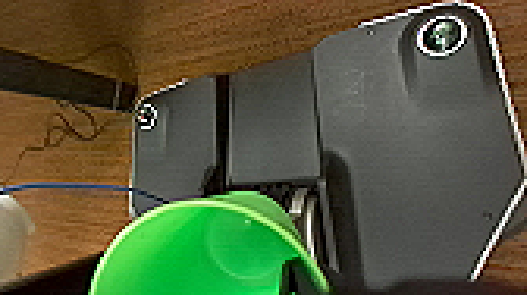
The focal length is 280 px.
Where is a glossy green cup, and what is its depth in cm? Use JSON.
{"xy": [208, 255], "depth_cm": 17.2}
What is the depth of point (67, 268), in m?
0.225
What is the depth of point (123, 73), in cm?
85.9
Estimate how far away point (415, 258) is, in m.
0.348
